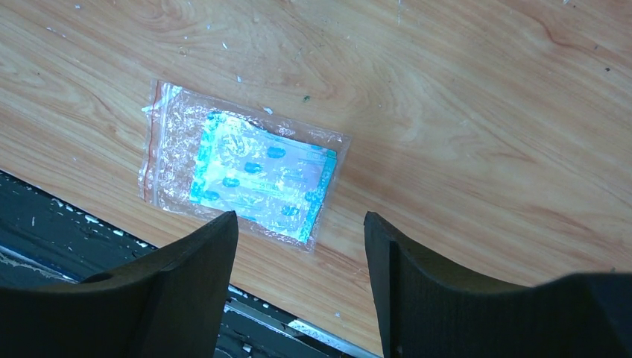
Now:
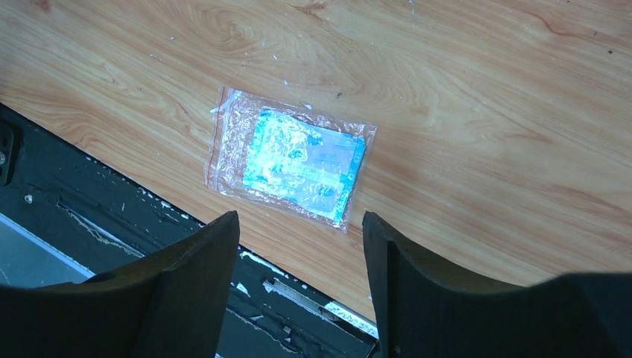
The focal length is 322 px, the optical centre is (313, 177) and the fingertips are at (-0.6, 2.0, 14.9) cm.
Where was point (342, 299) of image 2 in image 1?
[307, 317]
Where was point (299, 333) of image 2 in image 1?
[260, 349]
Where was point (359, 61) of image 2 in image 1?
[332, 59]
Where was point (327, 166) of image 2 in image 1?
[291, 182]
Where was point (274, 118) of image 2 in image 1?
[225, 123]
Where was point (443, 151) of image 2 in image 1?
[423, 168]
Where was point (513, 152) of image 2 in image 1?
[495, 171]
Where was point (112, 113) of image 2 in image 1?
[1, 105]
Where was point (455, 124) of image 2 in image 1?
[438, 139]
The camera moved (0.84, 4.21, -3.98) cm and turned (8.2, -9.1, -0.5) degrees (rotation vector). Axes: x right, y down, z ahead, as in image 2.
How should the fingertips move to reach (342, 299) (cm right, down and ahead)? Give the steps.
Same point in image 1: (307, 317)
Lens distortion: small
Without the rotation = (307, 317) rotated by (-8.2, 9.1, 0.5) degrees = (359, 378)
Disparity in y = 378 - 299 = 79 px
Pixels from centre = 378 - 177 = 201 px
Depth = (focal length * move down - pixels from centre * move ahead) / disparity = (322 * 4.21 - 201 * (-3.98)) / 79 = (1355.62 - (-799.98)) / 79 = 2155.6 / 79 = 27.3 cm
Right of the camera = (x - centre x) * depth / focal length = (342 - 313) * 27.3 / 322 = 2.5 cm
Down from the camera = (y - centre y) * depth / focal length = (299 - 177) * 27.3 / 322 = 10.3 cm
Offset = (right, down, depth) - fingertips = (2.5, 10.3, 27.3) - (-0.6, 2.0, 14.9) = (3.1, 8.3, 12.4) cm
Would the fingertips close on that exact spot? no
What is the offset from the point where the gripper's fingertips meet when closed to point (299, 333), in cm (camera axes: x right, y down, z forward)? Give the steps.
Same point in image 1: (260, 349)
Lens distortion: small
Without the rotation = (260, 349) rotated by (-8.2, 9.1, 0.5) degrees = (307, 410)
Disparity in y = 410 - 333 = 77 px
Pixels from centre = 410 - 177 = 233 px
Depth = (focal length * move down - pixels from centre * move ahead) / disparity = (322 * 4.21 - 233 * (-3.98)) / 77 = (1355.62 - (-927.34)) / 77 = 2282.96 / 77 = 29.6 cm
Right of the camera = (x - centre x) * depth / focal length = (299 - 313) * 29.6 / 322 = -1.3 cm
Down from the camera = (y - centre y) * depth / focal length = (333 - 177) * 29.6 / 322 = 14.3 cm
Offset = (right, down, depth) - fingertips = (-1.3, 14.3, 29.6) - (-0.6, 2.0, 14.9) = (-0.7, 12.3, 14.7) cm
Would the fingertips close on that exact spot? no
